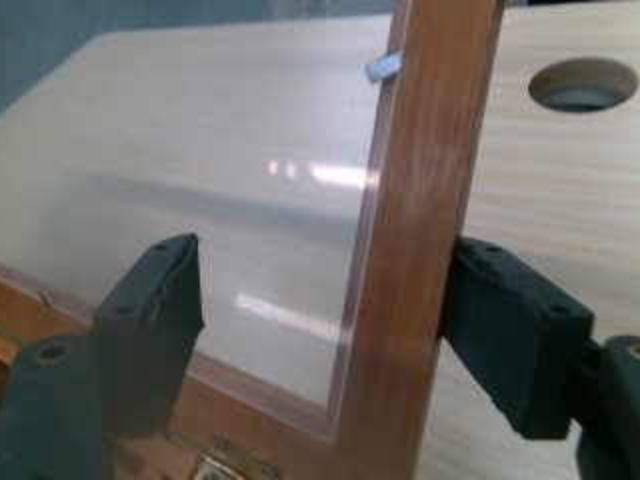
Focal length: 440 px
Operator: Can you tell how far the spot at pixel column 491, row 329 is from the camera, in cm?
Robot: 7.8
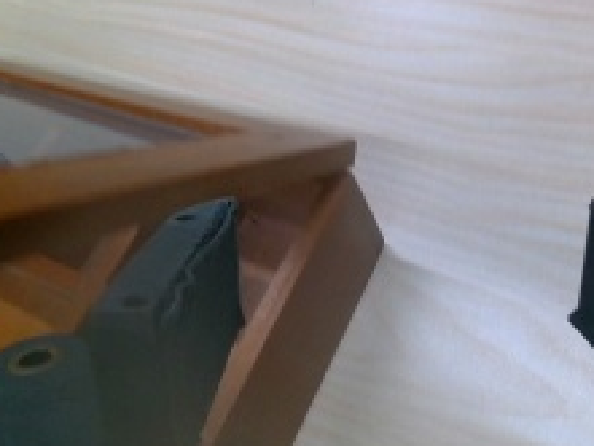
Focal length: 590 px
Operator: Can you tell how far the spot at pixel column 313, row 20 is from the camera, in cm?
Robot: 30.4
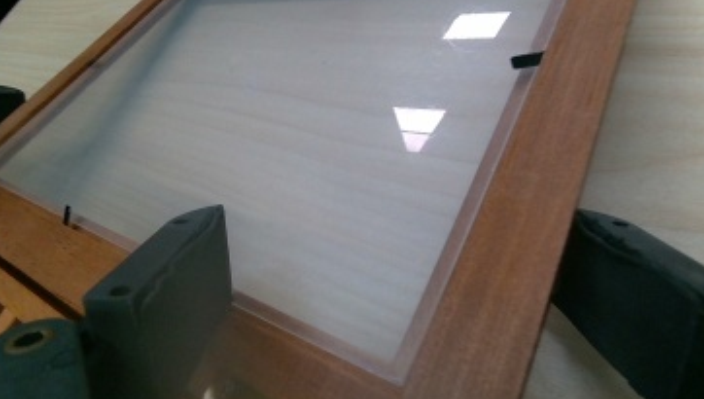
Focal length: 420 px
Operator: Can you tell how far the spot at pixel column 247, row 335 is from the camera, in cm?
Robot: 8.4
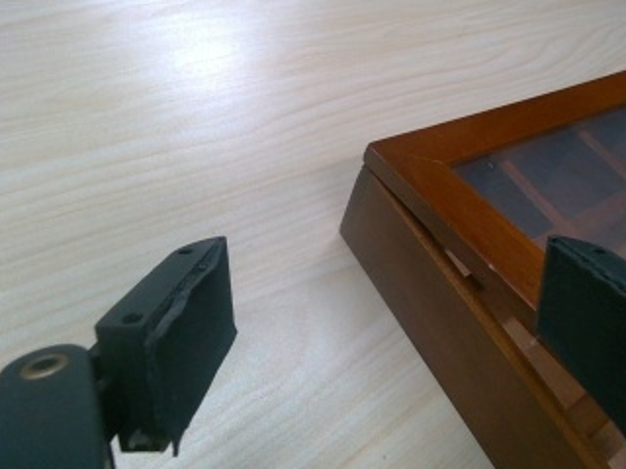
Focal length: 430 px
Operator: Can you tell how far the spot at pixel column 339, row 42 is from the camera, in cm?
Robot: 32.0
